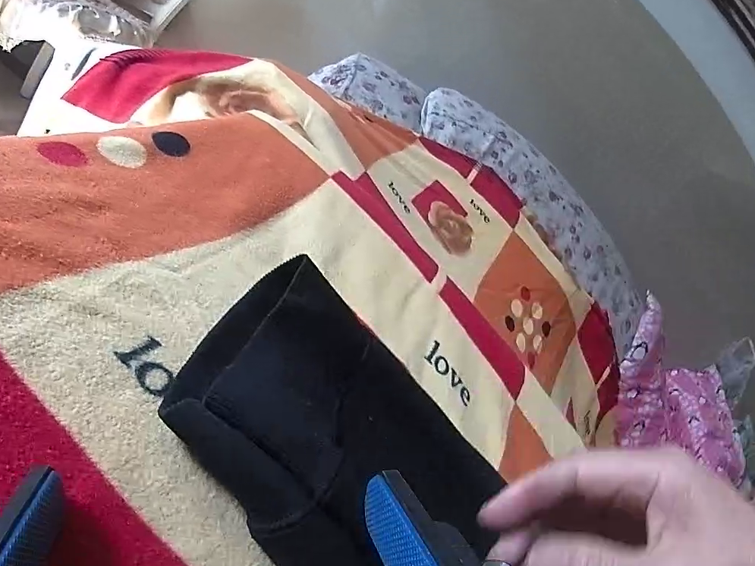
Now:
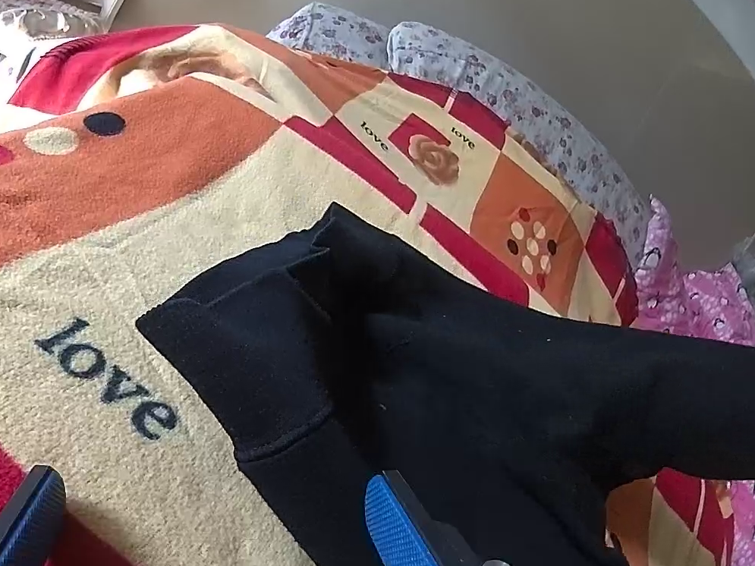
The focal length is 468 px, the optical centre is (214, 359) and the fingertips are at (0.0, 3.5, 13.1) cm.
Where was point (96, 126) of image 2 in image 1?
[163, 144]
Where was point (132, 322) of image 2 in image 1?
[196, 349]
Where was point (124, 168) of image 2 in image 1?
[187, 193]
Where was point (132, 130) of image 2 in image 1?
[195, 156]
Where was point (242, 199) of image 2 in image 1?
[287, 244]
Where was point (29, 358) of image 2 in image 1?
[110, 369]
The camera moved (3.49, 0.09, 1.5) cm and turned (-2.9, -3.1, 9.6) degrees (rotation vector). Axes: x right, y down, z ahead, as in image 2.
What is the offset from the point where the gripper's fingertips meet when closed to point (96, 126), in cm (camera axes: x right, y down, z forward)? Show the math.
In image 1: (163, 144)
Lens distortion: too large to triangulate
Estimated depth ~ 28.6 cm
Right of the camera ~ -8.1 cm
Down from the camera ~ -16.0 cm
Offset = (right, down, depth) - fingertips = (-8.1, -16.0, 28.6) - (0.0, 3.5, 13.1) = (-8.1, -19.5, 15.5) cm
Between the fingers? no
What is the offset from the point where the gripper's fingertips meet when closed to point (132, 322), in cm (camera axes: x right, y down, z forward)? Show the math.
In image 1: (196, 349)
Lens distortion: small
Without the rotation = (196, 349) rotated by (2.9, 3.1, -9.6) degrees = (218, 326)
Parallax in x = 218 - 132 = 86 px
Pixels from centre = 218 - 214 = 4 px
Depth = (focal length * move right - pixels from centre * move ahead) / parallax = (468 * 3.49 - 4 * 1.5) / 86 = (1633.32 - 6) / 86 = 1627.32 / 86 = 18.9 cm
Right of the camera = (x - centre x) * depth / focal length = (132 - 214) * 18.9 / 468 = -3.3 cm
Down from the camera = (y - centre y) * depth / focal length = (322 - 359) * 18.9 / 468 = -1.5 cm
Offset = (right, down, depth) - fingertips = (-3.3, -1.5, 18.9) - (0.0, 3.5, 13.1) = (-3.3, -5.0, 5.8) cm
Between the fingers? no
